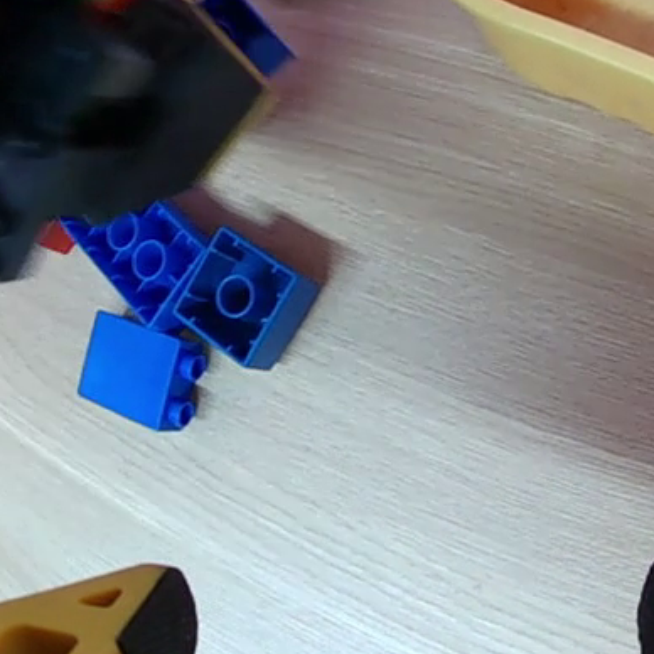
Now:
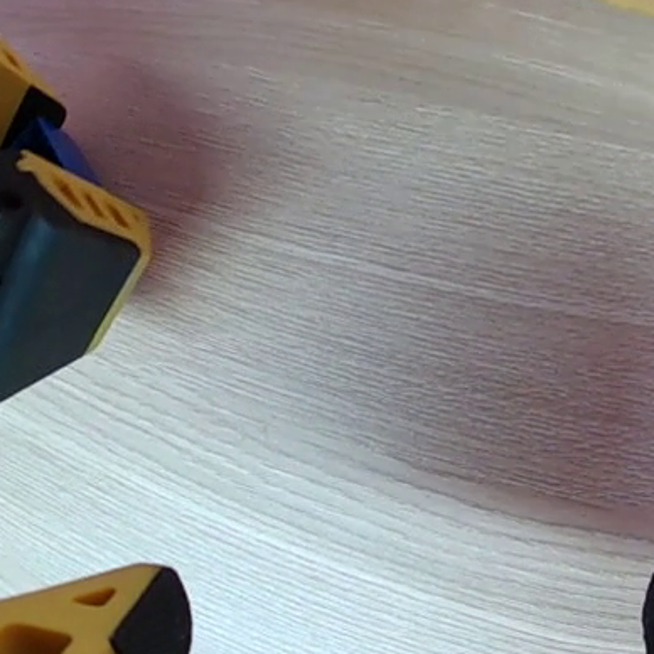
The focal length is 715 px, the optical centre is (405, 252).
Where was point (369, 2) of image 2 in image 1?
[604, 181]
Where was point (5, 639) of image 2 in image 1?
on the gripper
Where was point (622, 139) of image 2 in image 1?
out of view
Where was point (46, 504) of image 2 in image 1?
[238, 628]
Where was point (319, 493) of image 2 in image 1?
[520, 642]
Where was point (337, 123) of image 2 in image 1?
[570, 308]
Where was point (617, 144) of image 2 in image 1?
out of view
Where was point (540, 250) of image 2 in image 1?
out of view
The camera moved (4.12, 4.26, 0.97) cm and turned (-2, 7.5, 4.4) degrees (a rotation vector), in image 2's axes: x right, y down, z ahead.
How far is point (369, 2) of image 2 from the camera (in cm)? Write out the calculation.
Match in image 1: (604, 181)
Lens distortion: too large to triangulate
Depth by eye ≈ 20.5 cm
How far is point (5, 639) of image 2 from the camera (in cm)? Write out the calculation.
Match in image 1: it moves with the camera, so can't triangulate
Depth by eye ≈ 6.5 cm
